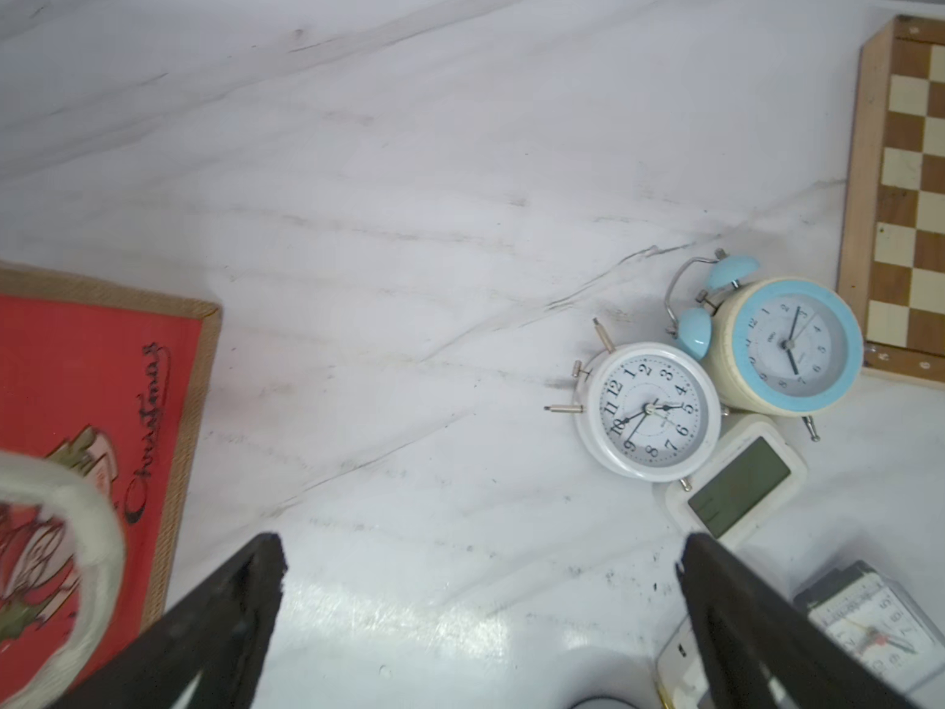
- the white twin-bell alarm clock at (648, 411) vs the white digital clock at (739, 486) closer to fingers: the white twin-bell alarm clock
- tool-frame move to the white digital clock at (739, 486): 16.9 cm to the right, then 12.0 cm down, then 13.7 cm forward
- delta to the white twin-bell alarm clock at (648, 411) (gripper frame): 10.7 cm to the right, then 7.6 cm down, then 15.2 cm forward
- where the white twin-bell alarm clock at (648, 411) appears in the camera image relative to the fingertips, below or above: above
